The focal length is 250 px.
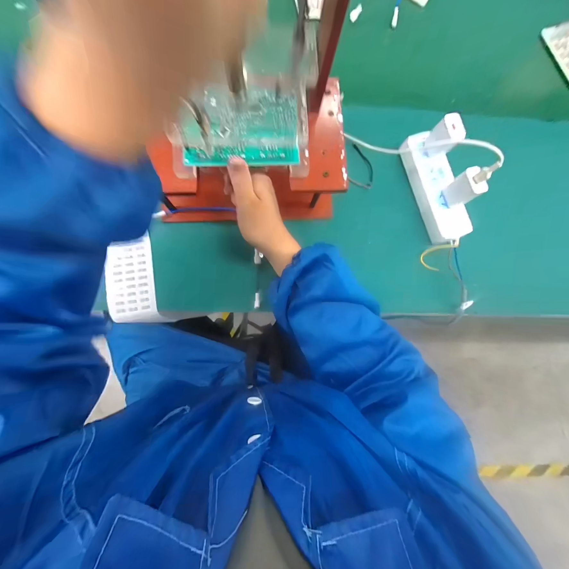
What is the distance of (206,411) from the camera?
0.294m

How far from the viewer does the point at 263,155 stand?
287mm

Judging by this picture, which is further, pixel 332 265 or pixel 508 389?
pixel 508 389

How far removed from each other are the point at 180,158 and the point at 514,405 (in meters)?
1.527

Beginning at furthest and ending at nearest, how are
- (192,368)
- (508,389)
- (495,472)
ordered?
(508,389)
(495,472)
(192,368)

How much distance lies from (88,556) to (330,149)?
15.08 inches

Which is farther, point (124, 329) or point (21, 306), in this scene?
point (124, 329)

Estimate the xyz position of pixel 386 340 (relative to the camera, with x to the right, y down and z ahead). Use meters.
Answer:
(0.129, 0.070, 0.323)

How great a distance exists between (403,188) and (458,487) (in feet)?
1.320

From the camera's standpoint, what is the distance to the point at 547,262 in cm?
49.2

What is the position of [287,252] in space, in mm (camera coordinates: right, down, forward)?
(4, -39, 314)

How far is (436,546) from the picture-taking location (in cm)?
17.2

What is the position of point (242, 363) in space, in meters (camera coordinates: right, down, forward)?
(-0.077, 0.147, 0.471)

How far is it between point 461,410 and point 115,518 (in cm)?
135.5

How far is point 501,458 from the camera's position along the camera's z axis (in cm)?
105.1

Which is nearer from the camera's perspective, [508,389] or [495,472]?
[495,472]

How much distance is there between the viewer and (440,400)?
292 mm

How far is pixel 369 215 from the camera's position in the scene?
0.485m

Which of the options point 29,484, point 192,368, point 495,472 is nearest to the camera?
point 29,484

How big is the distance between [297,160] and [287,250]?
0.338ft

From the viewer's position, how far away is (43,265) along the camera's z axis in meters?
0.162

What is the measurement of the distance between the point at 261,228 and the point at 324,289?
0.105m

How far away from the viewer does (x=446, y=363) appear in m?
1.106
